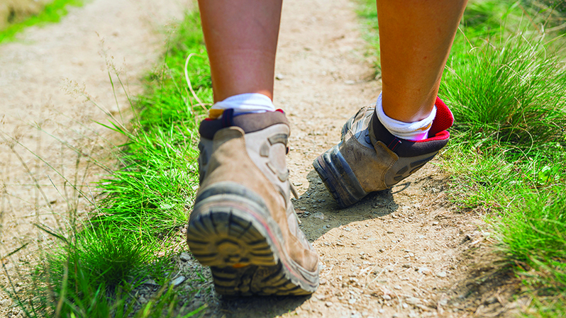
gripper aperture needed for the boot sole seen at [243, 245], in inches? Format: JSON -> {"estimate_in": 3.2}
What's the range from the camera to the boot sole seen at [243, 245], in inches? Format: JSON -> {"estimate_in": 16.7}
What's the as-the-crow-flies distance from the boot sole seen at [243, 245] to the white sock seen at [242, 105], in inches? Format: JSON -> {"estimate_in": 6.2}
